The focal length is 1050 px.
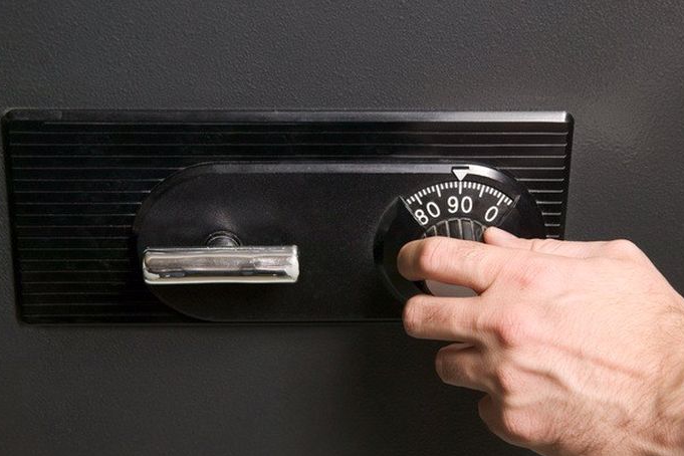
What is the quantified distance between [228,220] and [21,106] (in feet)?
0.45

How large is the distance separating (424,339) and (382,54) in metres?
0.19

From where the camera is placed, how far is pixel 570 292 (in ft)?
1.93

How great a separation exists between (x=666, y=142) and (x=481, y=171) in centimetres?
12

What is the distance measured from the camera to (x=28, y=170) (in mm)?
635

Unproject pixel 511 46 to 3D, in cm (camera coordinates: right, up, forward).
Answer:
(10, 11, 61)

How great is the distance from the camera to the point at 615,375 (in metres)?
0.59

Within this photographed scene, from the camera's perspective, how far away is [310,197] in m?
0.64

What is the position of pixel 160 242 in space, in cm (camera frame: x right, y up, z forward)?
(-11, -1, 65)

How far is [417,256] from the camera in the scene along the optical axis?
0.60 m

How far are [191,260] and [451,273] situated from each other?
0.49 feet

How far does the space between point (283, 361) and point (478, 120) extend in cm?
20

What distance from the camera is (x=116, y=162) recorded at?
635 millimetres

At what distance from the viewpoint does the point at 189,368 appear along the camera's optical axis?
0.68 m

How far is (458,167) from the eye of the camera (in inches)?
25.0

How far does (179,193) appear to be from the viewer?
64 cm

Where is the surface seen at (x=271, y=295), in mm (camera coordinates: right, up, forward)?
(-44, -42, 661)

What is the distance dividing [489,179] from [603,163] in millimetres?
75
